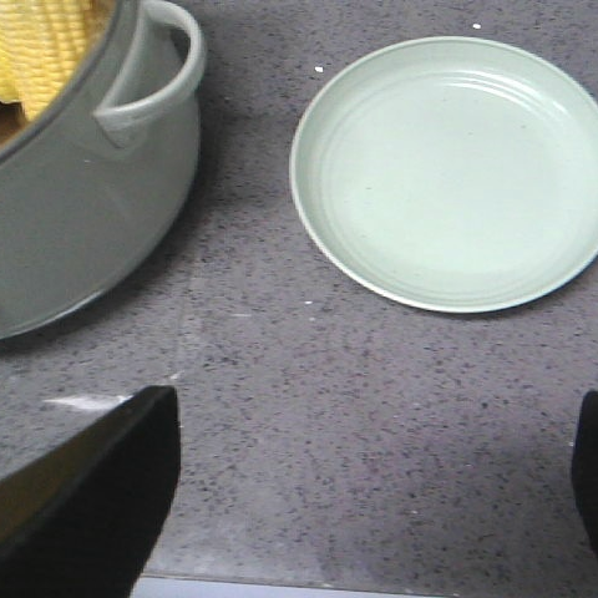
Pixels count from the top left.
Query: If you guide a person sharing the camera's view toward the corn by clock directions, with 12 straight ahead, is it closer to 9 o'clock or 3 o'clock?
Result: 9 o'clock
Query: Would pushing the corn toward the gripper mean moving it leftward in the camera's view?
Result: No
